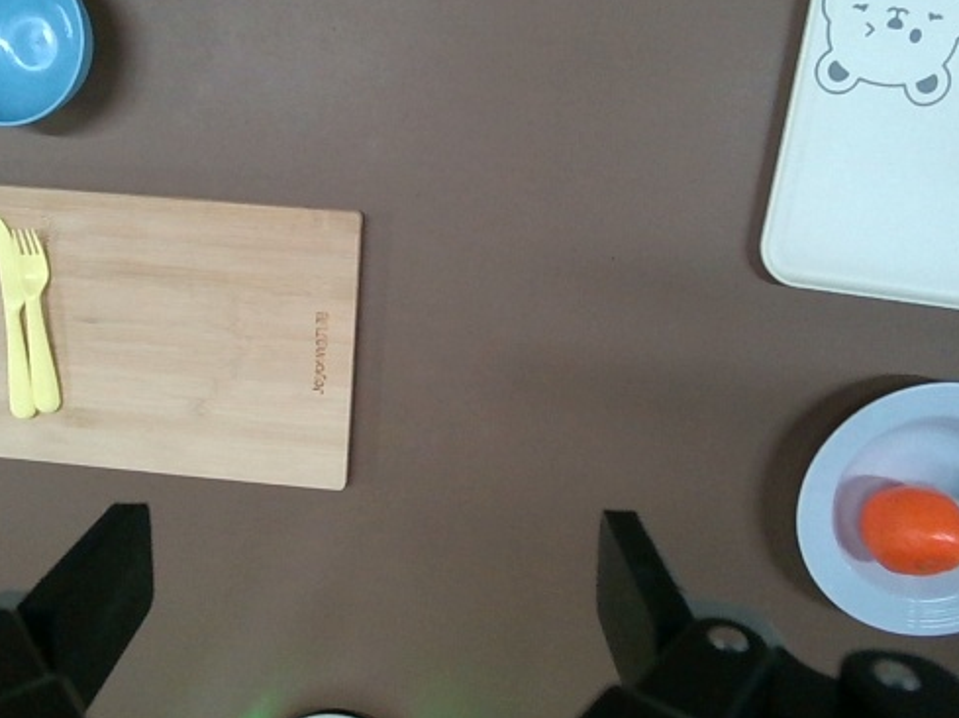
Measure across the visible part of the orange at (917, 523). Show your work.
True span ≈ 6.8 cm
Endpoints: (911, 573), (922, 487)
Span in the image = sqrt((922 - 911)^2 + (573 - 487)^2) = 87 px
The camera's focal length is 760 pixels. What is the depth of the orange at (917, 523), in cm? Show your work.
Distance from the camera = focal length * true span / span in the image = 760 * 6.8 / 87 = 59.4 cm
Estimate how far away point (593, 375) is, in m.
0.638
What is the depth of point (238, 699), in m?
0.698
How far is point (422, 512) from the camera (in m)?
0.662
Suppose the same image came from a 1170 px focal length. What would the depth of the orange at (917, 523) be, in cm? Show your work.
Distance from the camera = focal length * true span / span in the image = 1170 * 6.8 / 87 = 91.4 cm
